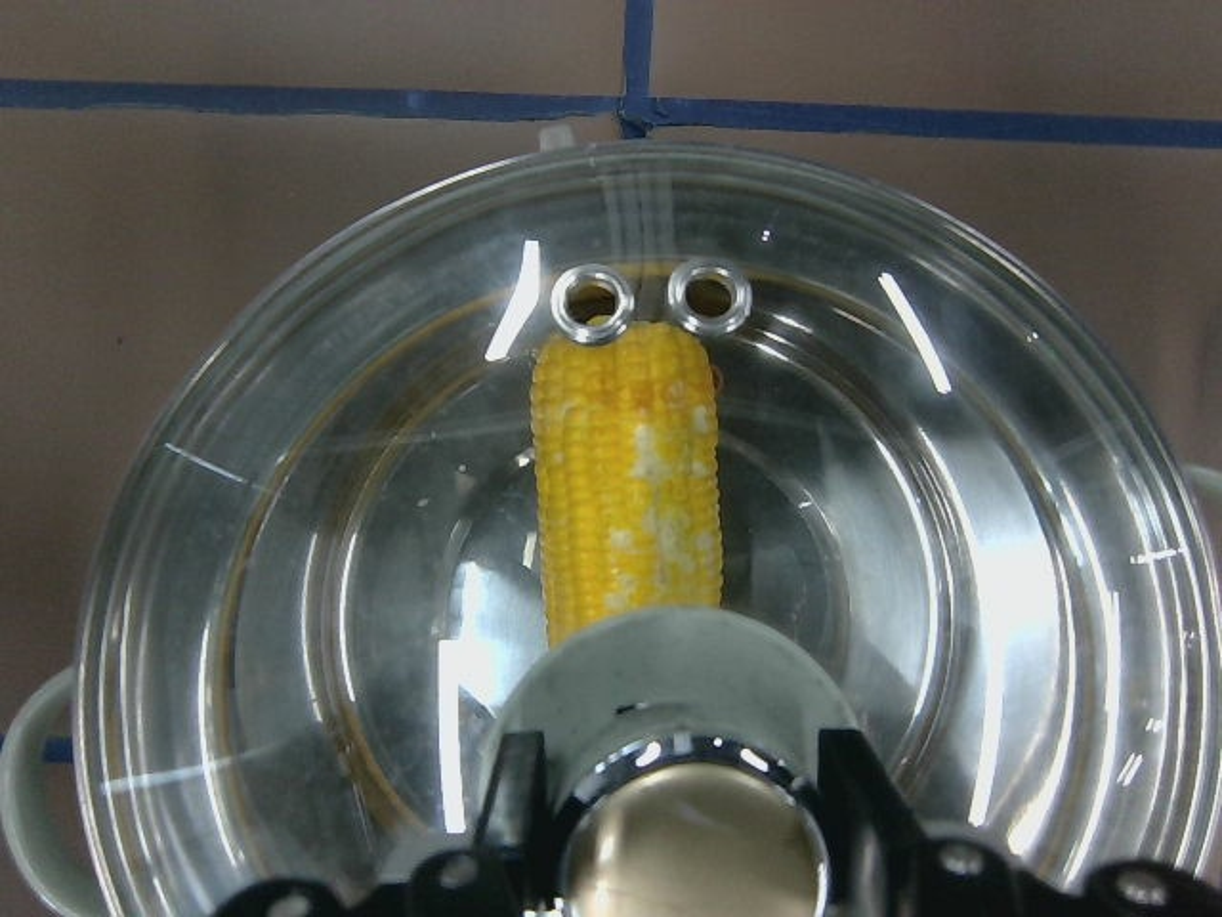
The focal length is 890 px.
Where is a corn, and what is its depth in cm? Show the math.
Position in the image: (631, 480)
Endpoints: (538, 487), (719, 478)
Apparent size = sqrt((719 - 538)**2 + (487 - 478)**2) = 181 px
Actual size ~ 4.9 cm
Depth = focal length * actual size / apparent size = 890 * 4.9 / 181 = 24.1 cm
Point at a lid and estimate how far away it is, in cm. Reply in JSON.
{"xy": [955, 575], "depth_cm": 22.5}
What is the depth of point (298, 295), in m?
0.181
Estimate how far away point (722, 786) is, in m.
0.122
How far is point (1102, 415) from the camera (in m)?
0.184
